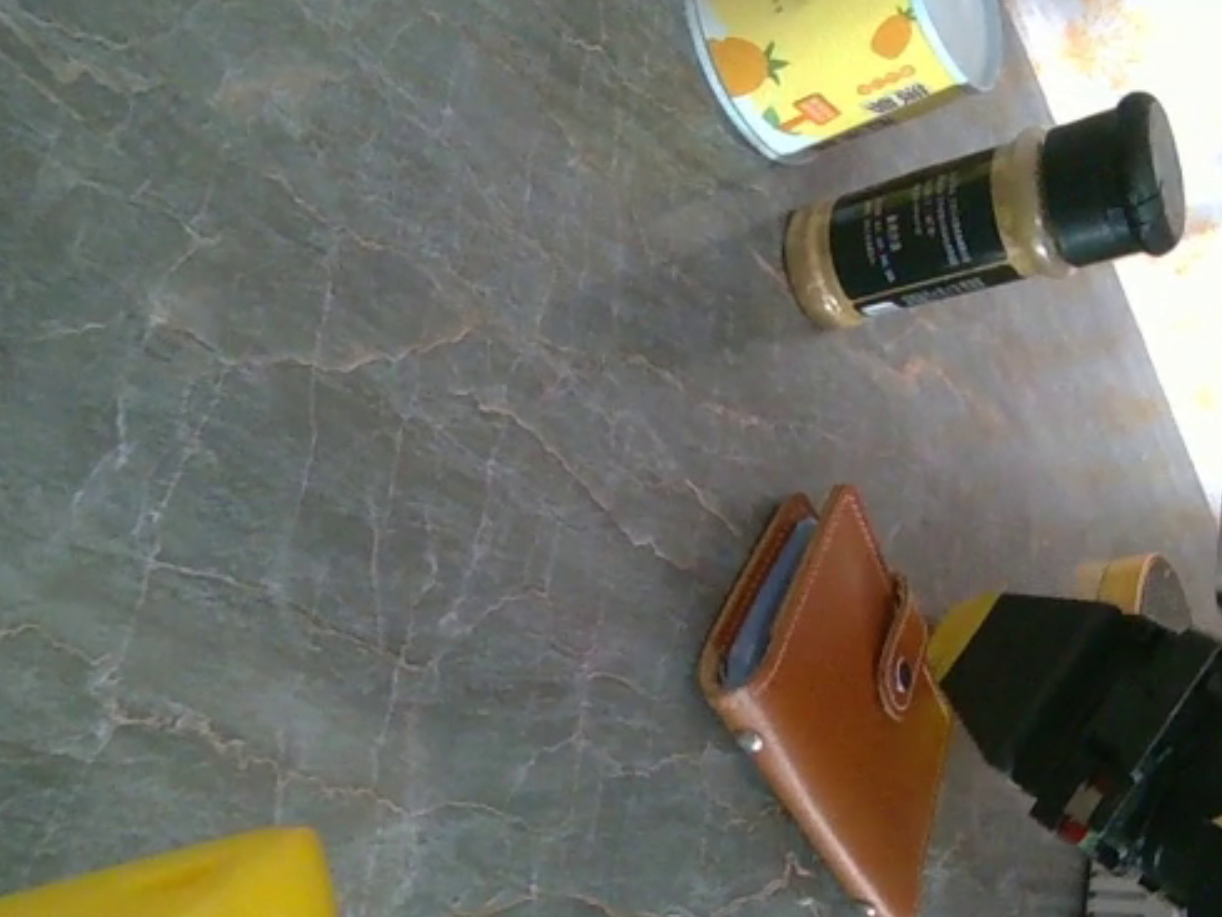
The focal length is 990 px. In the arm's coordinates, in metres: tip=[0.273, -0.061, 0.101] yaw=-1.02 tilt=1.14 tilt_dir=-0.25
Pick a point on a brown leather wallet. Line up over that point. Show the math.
Brown leather wallet: at (838, 715)
Going straight down, the gripper lands at: (237, 828)
Error right in the picture ≈ 0.141 m
Error up in the picture ≈ 0.018 m
Picture right, in the arm's axes = (cos(yaw), sin(yaw)) = (cos(-1.02), sin(-1.02)) = (0.523, -0.852)
Picture up, in the arm's axes = (-sin(yaw), cos(yaw)) = (0.852, 0.523)
Move = error right × picture right + error up × picture up = 0.141 × (0.523, -0.852) + 0.018 × (0.852, 0.523) = (0.089, -0.111) m
New position = tip + move = (0.273, -0.061) + (0.089, -0.111) = (0.362, -0.172) m
Distance to move = √(0.089² + (-0.111)²) = 0.142 m
Lined up to begin with (within 0.02 m)? 0.142 ≥ 0.02, so no
